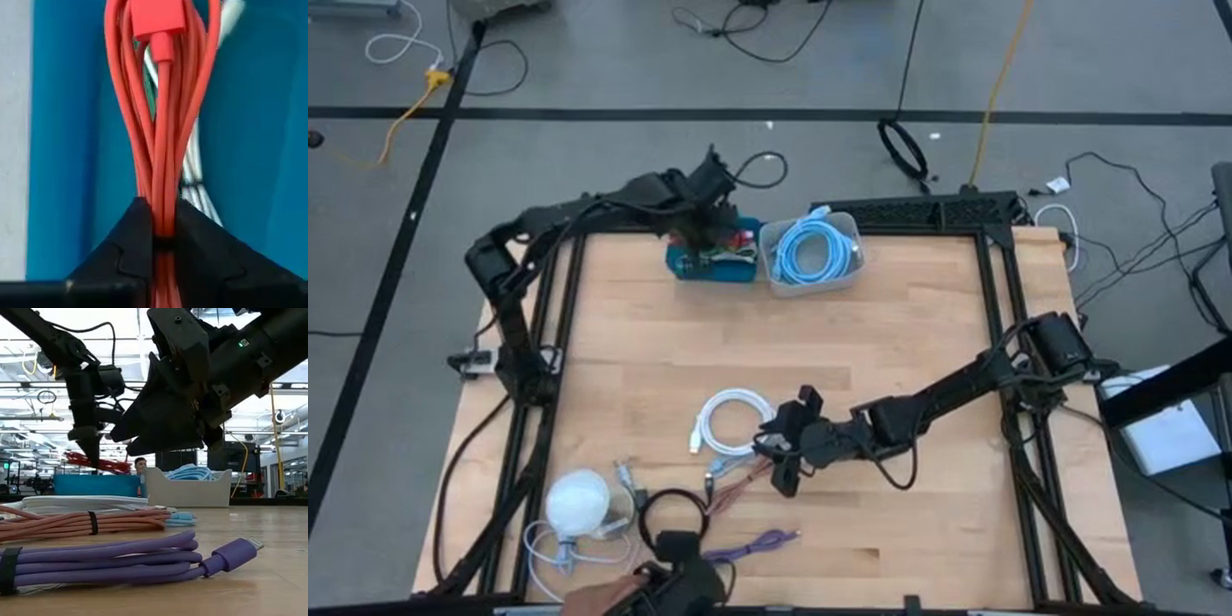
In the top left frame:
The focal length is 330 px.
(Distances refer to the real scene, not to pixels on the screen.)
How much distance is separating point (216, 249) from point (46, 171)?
109 mm

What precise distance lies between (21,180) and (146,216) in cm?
124.2

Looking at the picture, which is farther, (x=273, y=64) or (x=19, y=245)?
(x=19, y=245)

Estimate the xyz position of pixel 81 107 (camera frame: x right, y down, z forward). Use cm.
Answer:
(-4.2, -2.7, 18.5)

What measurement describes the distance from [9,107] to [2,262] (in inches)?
25.49

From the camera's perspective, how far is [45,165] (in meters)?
0.156

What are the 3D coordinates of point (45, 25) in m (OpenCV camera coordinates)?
(-0.049, -0.058, 0.143)

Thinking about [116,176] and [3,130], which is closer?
[116,176]

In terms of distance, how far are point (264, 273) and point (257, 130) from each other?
130 millimetres

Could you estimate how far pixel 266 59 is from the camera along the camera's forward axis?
0.176 meters

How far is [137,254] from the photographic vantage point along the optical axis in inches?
2.67

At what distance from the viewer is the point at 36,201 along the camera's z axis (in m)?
0.151

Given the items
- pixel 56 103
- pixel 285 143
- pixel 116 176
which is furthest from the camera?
pixel 116 176

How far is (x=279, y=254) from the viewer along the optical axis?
189 mm

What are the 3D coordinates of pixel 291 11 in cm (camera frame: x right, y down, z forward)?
(6.9, -7.2, 17.0)

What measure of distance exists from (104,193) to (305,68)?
0.440ft

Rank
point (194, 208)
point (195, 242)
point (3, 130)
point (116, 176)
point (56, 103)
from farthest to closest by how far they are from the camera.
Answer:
point (3, 130), point (116, 176), point (56, 103), point (194, 208), point (195, 242)

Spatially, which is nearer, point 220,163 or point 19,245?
point 220,163

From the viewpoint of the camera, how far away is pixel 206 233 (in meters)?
0.080

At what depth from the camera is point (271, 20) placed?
0.173 m

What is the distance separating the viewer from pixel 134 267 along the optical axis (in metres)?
0.063

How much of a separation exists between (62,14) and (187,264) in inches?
5.06

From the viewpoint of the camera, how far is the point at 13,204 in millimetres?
1247
